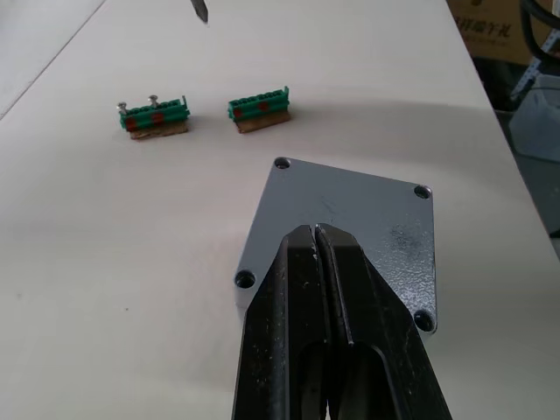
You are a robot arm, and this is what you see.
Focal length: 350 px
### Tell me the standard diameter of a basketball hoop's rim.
A standard basketball rim is 18 inches, or about 46 cm, across on the inside.

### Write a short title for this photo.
Gripper Above a Grey Plate

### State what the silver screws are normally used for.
They are normally used to fasten parts together.

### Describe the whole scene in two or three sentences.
A black gripper reaches over a flat grey plate with a hole at each corner, lying on a pale tabletop. Two small green pieces on brown bases sit further back, and one has silver screws standing in it. A cardboard box and some clutter are visible beyond the table's right edge.

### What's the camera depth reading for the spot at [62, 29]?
About 33.9 centimetres.

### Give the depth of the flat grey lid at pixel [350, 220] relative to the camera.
About 14.5 centimetres.

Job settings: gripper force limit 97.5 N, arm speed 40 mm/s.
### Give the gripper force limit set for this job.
97.5 N

